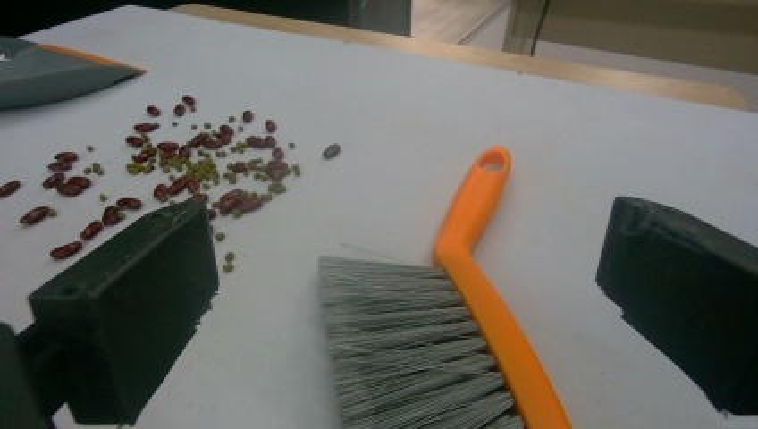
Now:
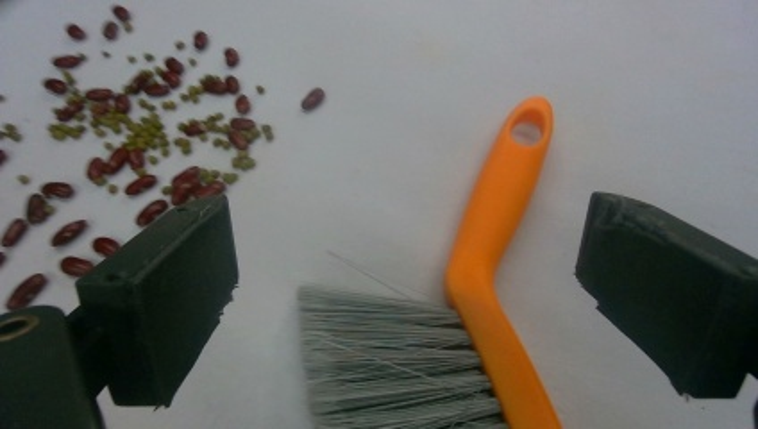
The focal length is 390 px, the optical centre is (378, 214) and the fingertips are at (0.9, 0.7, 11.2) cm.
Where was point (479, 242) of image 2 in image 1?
[458, 227]
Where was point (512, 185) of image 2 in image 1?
[482, 194]
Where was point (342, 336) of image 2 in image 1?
[353, 284]
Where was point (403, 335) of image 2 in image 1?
[401, 283]
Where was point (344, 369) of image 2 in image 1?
[355, 305]
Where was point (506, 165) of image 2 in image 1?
[477, 182]
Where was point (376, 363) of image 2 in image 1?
[381, 301]
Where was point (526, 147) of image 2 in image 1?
[491, 172]
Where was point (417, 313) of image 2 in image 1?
[411, 270]
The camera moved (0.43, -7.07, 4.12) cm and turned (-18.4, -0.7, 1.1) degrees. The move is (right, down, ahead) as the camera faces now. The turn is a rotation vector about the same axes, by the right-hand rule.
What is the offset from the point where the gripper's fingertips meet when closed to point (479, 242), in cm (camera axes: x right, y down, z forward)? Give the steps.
In image 1: (458, 227)
Lens distortion: small
Corrected for the turn = (458, 227) rotated by (18.4, 0.7, -1.1) degrees = (466, 97)
Parallax in y = 97 − 242 = -145 px
Pixels from centre = 97 − 214 = -117 px
Depth = (focal length × move down − pixels from centre × move ahead) ÷ parallax = (390 × (-7.07) − (-117) × 4.12) ÷ (-145) = (-2757.3 − (-482.04)) ÷ (-145) = -2275.26 ÷ (-145) = 15.7 cm
Right of the camera = (x − centre x) × depth ÷ focal length = (479 − 378) × 15.7 ÷ 390 = 4.1 cm
Down from the camera = (y − centre y) × depth ÷ focal length = (242 − 214) × 15.7 ÷ 390 = 1.1 cm
Offset = (right, down, depth) − fingertips = (4.1, 1.1, 15.7) − (0.9, 0.7, 11.2) = (3.2, 0.4, 4.5) cm
Between the fingers? no
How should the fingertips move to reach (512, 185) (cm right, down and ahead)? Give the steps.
In image 1: (482, 194)
Lens distortion: small
Corrected for the turn = (482, 194) rotated by (18.4, 0.7, -1.1) degrees = (493, 59)
Parallax in y = 59 − 185 = -126 px
Pixels from centre = 59 − 214 = -155 px
Depth = (focal length × move down − pixels from centre × move ahead) ÷ parallax = (390 × (-7.07) − (-155) × 4.12) ÷ (-126) = (-2757.3 − (-638.6)) ÷ (-126) = -2118.7 ÷ (-126) = 16.8 cm
Right of the camera = (x − centre x) × depth ÷ focal length = (512 − 378) × 16.8 ÷ 390 = 5.8 cm
Down from the camera = (y − centre y) × depth ÷ focal length = (185 − 214) × 16.8 ÷ 390 = -1.2 cm
Offset = (right, down, depth) − fingertips = (5.8, -1.2, 16.8) − (0.9, 0.7, 11.2) = (4.9, -1.9, 5.6) cm
Between the fingers? no
